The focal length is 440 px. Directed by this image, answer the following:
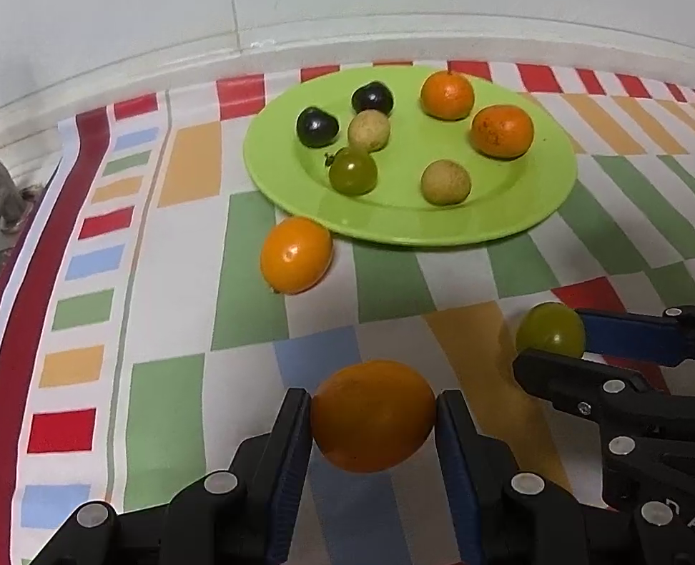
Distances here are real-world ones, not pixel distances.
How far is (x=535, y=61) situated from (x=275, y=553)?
1.502 feet

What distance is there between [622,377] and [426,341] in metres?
0.092

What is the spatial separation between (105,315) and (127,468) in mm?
88

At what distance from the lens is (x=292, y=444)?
9.5cm

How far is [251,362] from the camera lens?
18.8 centimetres

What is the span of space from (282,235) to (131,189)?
0.157m

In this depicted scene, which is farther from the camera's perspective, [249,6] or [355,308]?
[249,6]

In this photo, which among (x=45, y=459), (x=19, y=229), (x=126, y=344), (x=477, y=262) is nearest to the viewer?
(x=45, y=459)

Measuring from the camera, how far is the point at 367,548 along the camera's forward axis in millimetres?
135

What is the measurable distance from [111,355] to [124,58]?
276 millimetres

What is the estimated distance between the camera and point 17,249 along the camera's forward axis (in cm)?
25.5

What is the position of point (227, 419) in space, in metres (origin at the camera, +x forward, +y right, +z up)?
(0.171, -0.050, -0.056)

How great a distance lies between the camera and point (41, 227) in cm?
26.6

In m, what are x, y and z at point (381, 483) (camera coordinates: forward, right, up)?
(0.151, 0.012, -0.075)

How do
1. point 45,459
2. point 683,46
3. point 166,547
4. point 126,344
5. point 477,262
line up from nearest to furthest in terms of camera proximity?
1. point 166,547
2. point 45,459
3. point 126,344
4. point 477,262
5. point 683,46

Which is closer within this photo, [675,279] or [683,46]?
[675,279]

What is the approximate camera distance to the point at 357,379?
0.113 m

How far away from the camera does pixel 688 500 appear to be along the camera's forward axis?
0.212 feet

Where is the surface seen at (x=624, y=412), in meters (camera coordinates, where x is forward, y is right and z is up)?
(0.098, 0.075, -0.035)

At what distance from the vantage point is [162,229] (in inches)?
9.85

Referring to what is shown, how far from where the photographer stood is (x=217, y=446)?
0.534 ft

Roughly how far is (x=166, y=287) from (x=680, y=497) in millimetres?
232

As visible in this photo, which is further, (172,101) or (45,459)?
(172,101)
